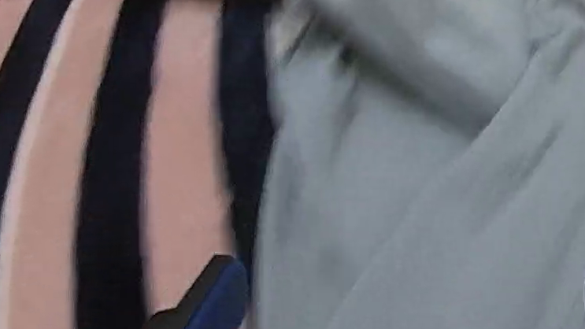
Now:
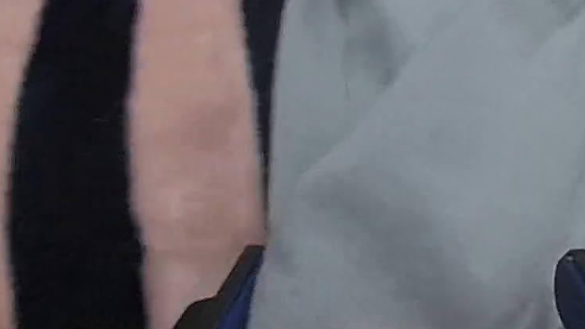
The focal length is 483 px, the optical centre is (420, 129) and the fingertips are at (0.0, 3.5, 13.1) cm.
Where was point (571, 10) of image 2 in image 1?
[524, 171]
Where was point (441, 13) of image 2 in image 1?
[395, 210]
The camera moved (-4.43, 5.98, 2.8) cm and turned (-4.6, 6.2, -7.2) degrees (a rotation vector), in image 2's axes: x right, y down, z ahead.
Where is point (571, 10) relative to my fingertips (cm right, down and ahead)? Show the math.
Match in image 1: (524, 171)
Lens distortion: small
Corrected for the turn = (524, 171) rotated by (4.6, -6.2, 7.2) degrees = (467, 141)
Shift in y = 141 − 10 = 131 px
Pixels from centre = 141 − 129 = 12 px
Depth = (focal length × move down − pixels from centre × move ahead) ÷ shift = (483 × 5.98 − 12 × 2.8) ÷ 131 = (2888.34 − 33.6) ÷ 131 = 2854.74 ÷ 131 = 21.8 cm
Right of the camera ≈ 7.2 cm
Down from the camera ≈ -5.7 cm
From the fingertips = (right, down, depth) − fingertips = (7.2, -5.7, 21.8) − (0.0, 3.5, 13.1) = (7.2, -9.2, 8.7) cm
Between the fingers? no
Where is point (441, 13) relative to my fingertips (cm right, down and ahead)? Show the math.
Match in image 1: (395, 210)
Lens distortion: small
Corrected for the turn = (395, 210) rotated by (4.6, -6.2, 7.2) degrees = (335, 164)
Shift in y = 164 − 13 = 151 px
Pixels from centre = 164 − 129 = 35 px
Depth = (focal length × move down − pixels from centre × move ahead) ÷ shift = (483 × 5.98 − 35 × 2.8) ÷ 151 = (2888.34 − 98) ÷ 151 = 2790.34 ÷ 151 = 18.5 cm
Right of the camera = (x − centre x) × depth ÷ focal length = (441 − 420) × 18.5 ÷ 483 = 0.8 cm
Down from the camera = (y − centre y) × depth ÷ focal length = (13 − 129) × 18.5 ÷ 483 = -4.4 cm
From the fingertips = (right, down, depth) − fingertips = (0.8, -4.4, 18.5) − (0.0, 3.5, 13.1) = (0.8, -7.9, 5.4) cm
Between the fingers? no
